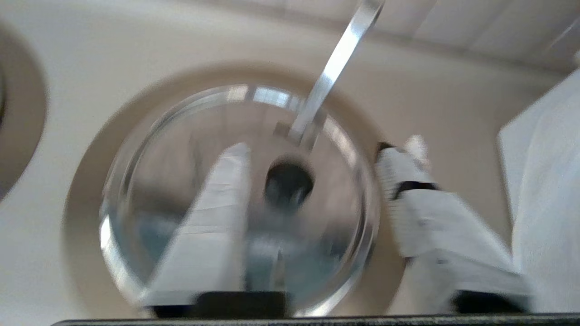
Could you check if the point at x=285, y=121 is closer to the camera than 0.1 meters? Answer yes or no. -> No.
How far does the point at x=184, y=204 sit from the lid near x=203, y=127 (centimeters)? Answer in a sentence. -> As the crow flies, the lid near x=203, y=127 to the point at x=184, y=204 is 8.9 centimeters.
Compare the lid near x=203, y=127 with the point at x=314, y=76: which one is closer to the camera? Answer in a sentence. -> Comparing how far the lid near x=203, y=127 and the point at x=314, y=76 are from the camera, the nearer is the lid near x=203, y=127.
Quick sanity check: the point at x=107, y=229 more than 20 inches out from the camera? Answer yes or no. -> No.
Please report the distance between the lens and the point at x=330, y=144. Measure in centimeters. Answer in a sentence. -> The point at x=330, y=144 sits 32.8 centimeters from the camera.
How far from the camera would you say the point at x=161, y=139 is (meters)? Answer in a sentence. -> The point at x=161, y=139 appears at a camera distance of 0.292 meters.
